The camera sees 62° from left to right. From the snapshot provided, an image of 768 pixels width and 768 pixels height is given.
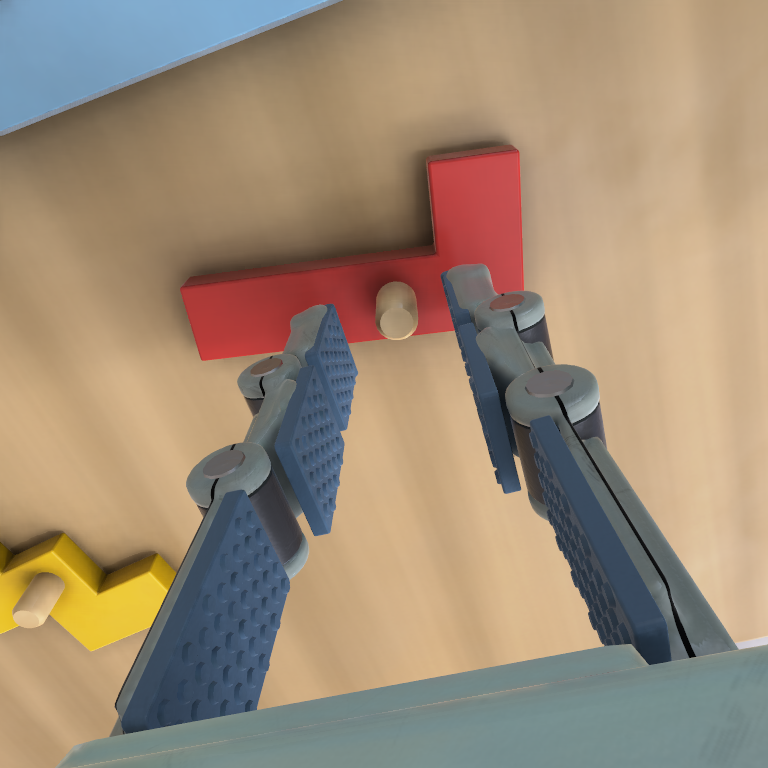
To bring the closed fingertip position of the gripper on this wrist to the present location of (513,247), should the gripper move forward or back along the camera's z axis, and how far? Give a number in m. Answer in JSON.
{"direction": "forward", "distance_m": 0.027}

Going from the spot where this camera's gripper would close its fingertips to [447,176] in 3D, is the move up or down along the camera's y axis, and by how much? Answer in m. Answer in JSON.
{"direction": "up", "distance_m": 0.054}

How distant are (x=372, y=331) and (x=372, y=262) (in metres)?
0.024

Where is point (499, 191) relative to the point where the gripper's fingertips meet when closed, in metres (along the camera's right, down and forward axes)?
(0.031, -0.050, 0.019)

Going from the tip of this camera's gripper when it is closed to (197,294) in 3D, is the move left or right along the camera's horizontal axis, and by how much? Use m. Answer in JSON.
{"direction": "left", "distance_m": 0.064}

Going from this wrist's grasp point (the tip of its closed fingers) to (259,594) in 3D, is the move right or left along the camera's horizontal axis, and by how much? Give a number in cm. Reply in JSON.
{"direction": "left", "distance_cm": 2.5}

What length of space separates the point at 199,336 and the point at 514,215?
110 mm

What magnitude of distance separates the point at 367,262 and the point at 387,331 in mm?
26

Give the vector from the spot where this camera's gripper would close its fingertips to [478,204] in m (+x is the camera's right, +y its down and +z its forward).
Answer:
(0.025, -0.047, 0.021)

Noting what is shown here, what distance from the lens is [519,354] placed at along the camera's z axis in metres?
0.128

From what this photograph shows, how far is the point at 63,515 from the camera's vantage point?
26.5 centimetres

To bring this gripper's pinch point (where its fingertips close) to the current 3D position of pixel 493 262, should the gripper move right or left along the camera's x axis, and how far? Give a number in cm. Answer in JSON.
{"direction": "right", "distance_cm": 3.1}

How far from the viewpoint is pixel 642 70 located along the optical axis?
0.185 metres

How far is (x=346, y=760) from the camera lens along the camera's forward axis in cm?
4.4

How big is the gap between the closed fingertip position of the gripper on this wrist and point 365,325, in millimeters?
43

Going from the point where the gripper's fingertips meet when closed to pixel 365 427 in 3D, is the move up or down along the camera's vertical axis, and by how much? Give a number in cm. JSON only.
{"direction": "down", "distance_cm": 2.5}

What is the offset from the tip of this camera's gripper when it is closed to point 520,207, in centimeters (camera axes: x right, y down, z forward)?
(3.8, -4.6, 2.2)

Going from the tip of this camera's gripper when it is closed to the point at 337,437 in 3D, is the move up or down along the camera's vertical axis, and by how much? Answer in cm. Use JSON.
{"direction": "down", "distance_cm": 2.1}

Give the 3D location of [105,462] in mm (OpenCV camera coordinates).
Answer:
(-111, 31, 252)

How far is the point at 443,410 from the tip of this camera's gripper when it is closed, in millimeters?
74
